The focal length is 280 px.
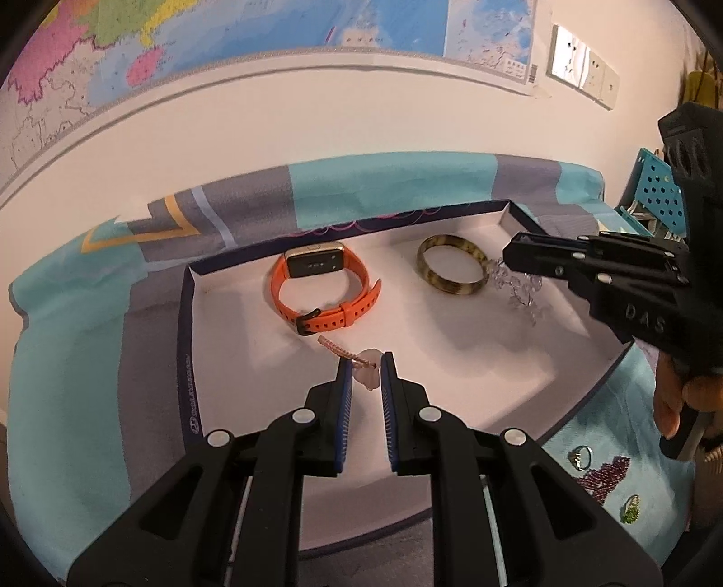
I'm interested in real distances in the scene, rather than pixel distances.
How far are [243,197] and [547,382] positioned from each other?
289 millimetres

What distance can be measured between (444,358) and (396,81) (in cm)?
24.9

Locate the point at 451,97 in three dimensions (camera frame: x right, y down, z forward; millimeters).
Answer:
(94, -210, 237)

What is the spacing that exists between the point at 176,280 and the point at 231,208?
0.083 metres

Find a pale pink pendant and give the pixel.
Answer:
[357,364]

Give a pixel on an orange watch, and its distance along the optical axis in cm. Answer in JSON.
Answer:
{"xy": [323, 289], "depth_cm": 19.5}

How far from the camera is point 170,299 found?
180 millimetres

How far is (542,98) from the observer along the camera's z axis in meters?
0.256

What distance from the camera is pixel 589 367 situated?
160mm

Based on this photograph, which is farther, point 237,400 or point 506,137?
point 506,137

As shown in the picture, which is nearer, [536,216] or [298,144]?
[298,144]

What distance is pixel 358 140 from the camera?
247mm

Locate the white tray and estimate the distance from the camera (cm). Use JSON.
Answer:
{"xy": [452, 361], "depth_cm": 16.4}

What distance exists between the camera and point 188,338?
5.55 inches

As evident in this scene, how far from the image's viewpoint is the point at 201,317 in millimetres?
168

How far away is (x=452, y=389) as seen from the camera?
0.153 metres

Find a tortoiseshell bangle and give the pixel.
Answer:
[452,267]

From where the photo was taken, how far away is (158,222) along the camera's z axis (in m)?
0.204

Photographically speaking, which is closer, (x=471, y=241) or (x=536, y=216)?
(x=471, y=241)

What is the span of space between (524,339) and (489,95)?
276mm

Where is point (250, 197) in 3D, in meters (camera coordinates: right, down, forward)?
(-0.104, -0.085, 0.230)
